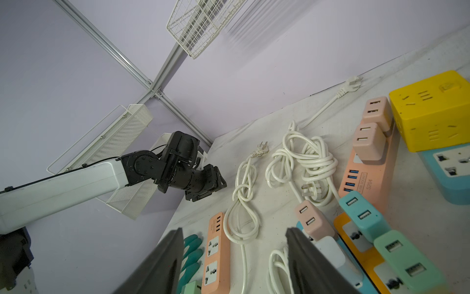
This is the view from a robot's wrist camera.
1. Report the distance the pink strip @ 369,176 lies ahead of the fingertips along the gripper's heading.
13.3 cm.
2. Tell me which way, left or right, the TCP should go for the white plug @ 328,251.
Right.
3. From the wrist camera view, how far is the pink plug @ 314,220 from the fingertips?
16.2 cm.
4. Question for the scene: gripper goes 2.9 cm ahead in its facing direction — is the white plug @ 328,251 still beyond it? (Y/N)
Y.
5. Is the pink strip @ 369,176 leftward or rightward of the gripper?
Right.
